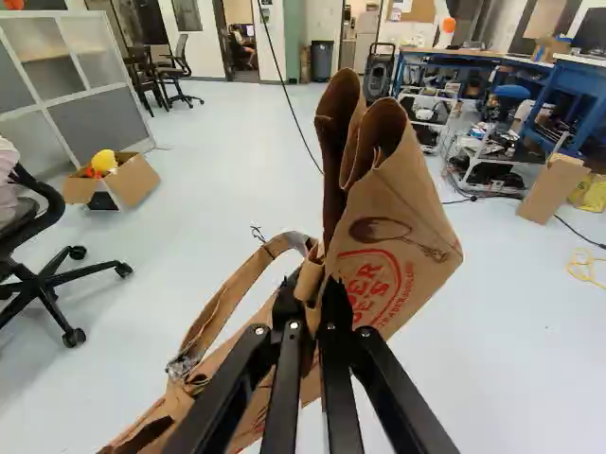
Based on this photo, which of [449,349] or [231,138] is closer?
[449,349]

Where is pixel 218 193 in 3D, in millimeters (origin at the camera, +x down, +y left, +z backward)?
(-366, 787, -1909)

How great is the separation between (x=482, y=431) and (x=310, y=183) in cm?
185.8

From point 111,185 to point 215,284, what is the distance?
42.33 inches

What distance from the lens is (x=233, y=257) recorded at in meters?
1.37

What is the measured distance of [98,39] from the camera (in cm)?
166.3

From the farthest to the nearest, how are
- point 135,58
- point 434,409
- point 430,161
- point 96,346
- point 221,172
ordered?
1. point 135,58
2. point 430,161
3. point 221,172
4. point 96,346
5. point 434,409

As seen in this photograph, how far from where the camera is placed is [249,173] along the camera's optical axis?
86.40 inches

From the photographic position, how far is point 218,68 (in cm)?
611.2

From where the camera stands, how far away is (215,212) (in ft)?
5.62

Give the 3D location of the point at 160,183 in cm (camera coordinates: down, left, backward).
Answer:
(-47.7, 136.5, -203.7)

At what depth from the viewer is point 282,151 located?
2627 mm

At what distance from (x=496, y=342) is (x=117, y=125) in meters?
3.34

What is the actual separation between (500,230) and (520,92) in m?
2.15

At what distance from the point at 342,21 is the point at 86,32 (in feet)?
20.22

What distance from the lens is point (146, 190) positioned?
71.82 inches

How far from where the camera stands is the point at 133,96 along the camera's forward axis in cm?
218.6

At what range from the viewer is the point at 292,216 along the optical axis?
1.69m

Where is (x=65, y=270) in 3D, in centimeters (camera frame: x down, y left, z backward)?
(19.9, 142.2, -127.7)

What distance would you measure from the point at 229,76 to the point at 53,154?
5905 mm

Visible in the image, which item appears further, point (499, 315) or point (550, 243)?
point (550, 243)

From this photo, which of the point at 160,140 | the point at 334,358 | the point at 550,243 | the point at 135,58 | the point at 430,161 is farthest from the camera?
the point at 135,58
